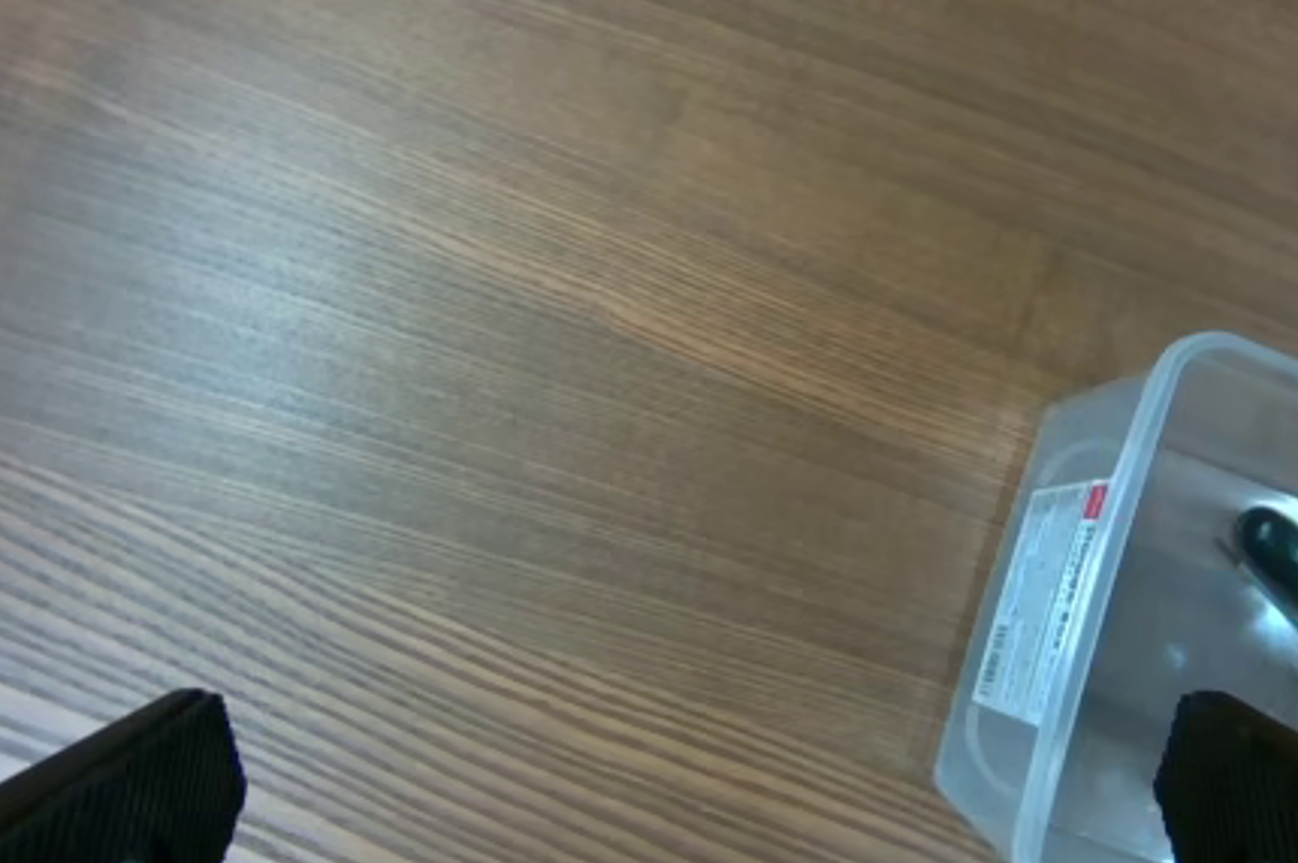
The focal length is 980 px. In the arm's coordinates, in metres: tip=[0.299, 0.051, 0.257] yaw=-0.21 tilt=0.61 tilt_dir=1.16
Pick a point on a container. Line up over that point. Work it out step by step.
Container: at (1227, 417)
Spot straight below the gripper: (604, 585)
Gap right in the picture ≈ 0.251 m
Gap up in the picture ≈ 0.067 m
Picture right, in the arm's axes = (cos(yaw), sin(yaw)) = (cos(-0.21), sin(-0.21)) = (0.978, -0.208)
Picture up, in the arm's axes = (-sin(yaw), cos(yaw)) = (0.208, 0.978)
Move = gap right × picture right + gap up × picture up = 0.251 × (0.978, -0.208) + 0.067 × (0.208, 0.978) = (0.259, 0.013) m
Target = tip + move = (0.299, 0.051) + (0.259, 0.013) = (0.558, 0.064) m
Length of the move = √(0.259² + 0.013²) = 0.259 m
Lined up to begin with (within 0.02 m)? 0.259 ≥ 0.02, so no
